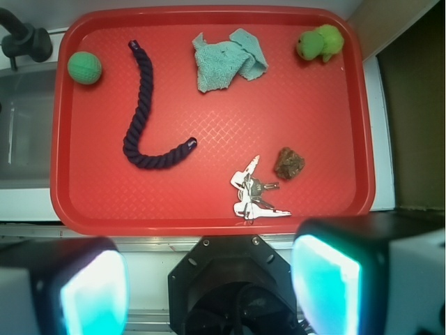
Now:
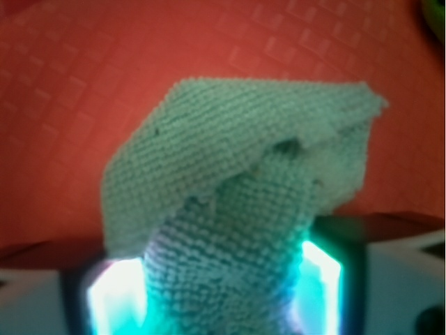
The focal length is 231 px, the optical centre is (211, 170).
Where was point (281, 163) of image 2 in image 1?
[247, 71]
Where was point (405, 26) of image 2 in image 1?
[290, 52]
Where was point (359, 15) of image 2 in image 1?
[277, 47]
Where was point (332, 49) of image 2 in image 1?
[267, 53]
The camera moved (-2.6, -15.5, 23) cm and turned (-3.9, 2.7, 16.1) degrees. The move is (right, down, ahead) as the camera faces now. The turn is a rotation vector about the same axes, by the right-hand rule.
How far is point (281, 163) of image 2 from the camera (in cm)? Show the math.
In image 1: (247, 71)
Lens distortion: small
Corrected for the turn = (247, 71) rotated by (3.9, -2.7, -16.1) degrees = (205, 48)
Parallax in y = 48 - 163 = -115 px
Pixels from centre = 48 - 170 = -122 px
Depth = (focal length × move down - pixels from centre × move ahead) / parallax = (231 × (-15.5) - (-122) × 23) / (-115) = (-3580.5 - (-2806)) / (-115) = -774.5 / (-115) = 6.7 cm
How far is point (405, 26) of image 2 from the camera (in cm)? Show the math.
In image 1: (290, 52)
Lens distortion: too large to triangulate
Estimated depth ≈ 7.1 cm
